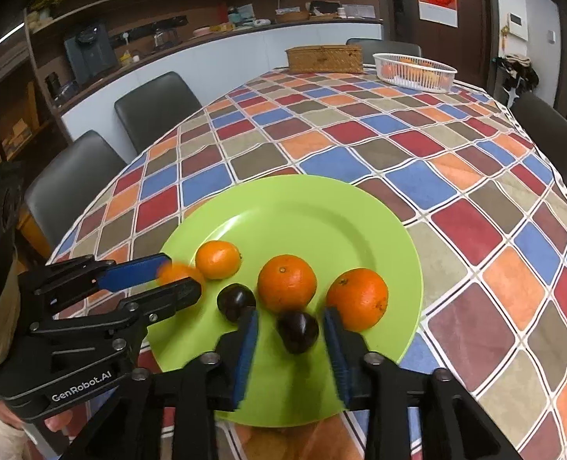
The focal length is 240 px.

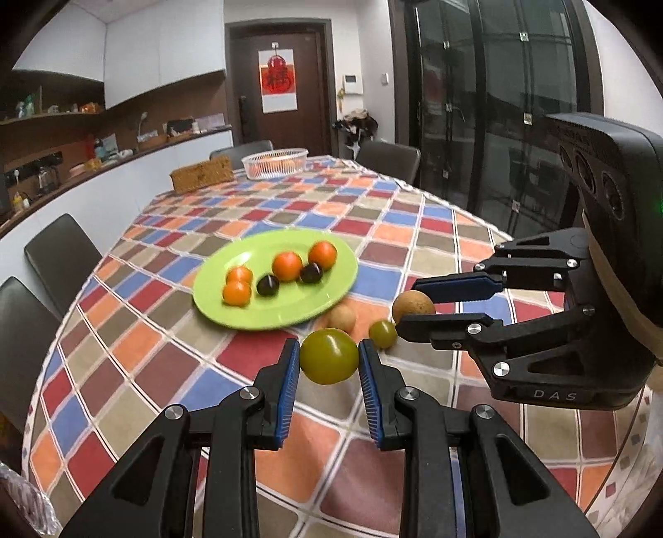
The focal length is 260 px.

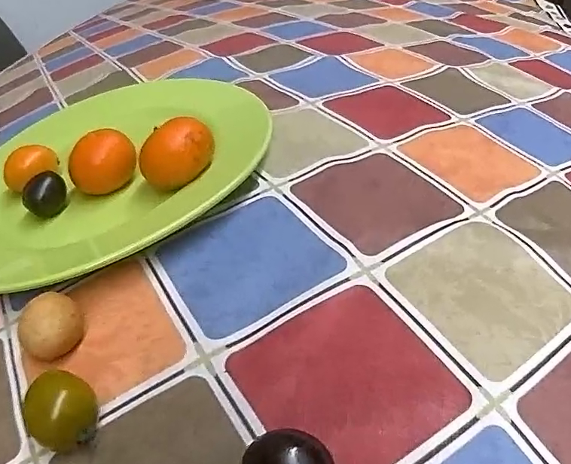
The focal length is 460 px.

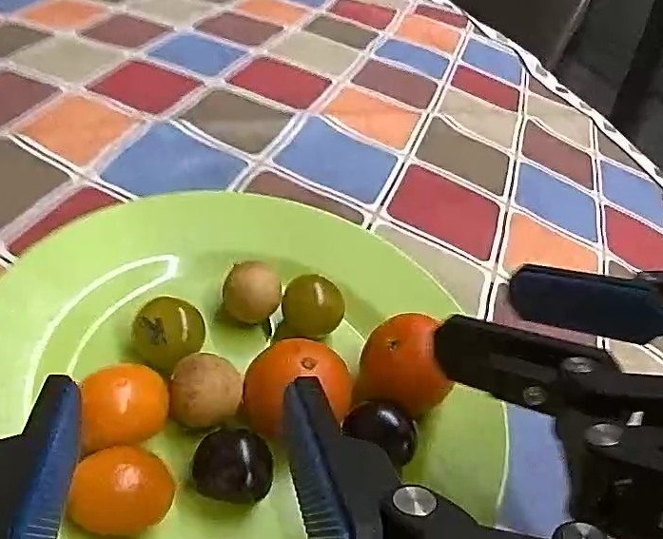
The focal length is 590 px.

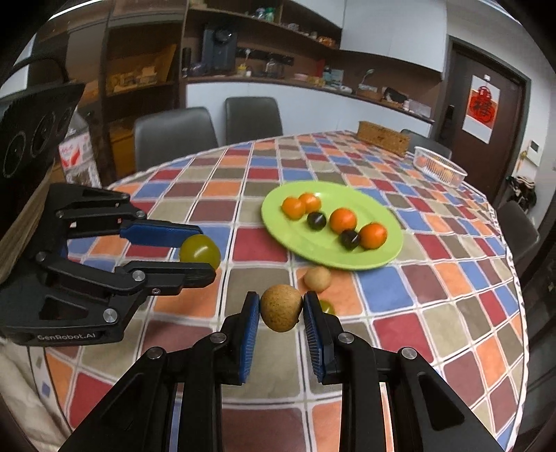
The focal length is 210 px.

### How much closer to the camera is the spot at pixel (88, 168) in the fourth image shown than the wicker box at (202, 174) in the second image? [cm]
52.7 cm.

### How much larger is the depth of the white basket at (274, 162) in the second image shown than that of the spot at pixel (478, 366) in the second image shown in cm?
74.1 cm.

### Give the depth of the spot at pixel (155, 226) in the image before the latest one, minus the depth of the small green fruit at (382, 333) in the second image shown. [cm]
3.8 cm.

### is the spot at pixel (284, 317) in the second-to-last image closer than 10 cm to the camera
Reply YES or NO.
NO.

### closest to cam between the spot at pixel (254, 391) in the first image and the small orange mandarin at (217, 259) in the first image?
The spot at pixel (254, 391) in the first image.

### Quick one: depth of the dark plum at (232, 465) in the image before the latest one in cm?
18.2 cm.

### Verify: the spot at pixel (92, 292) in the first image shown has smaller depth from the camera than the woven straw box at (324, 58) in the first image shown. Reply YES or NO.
YES.

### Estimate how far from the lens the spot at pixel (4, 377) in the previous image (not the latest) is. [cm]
18.9 cm.

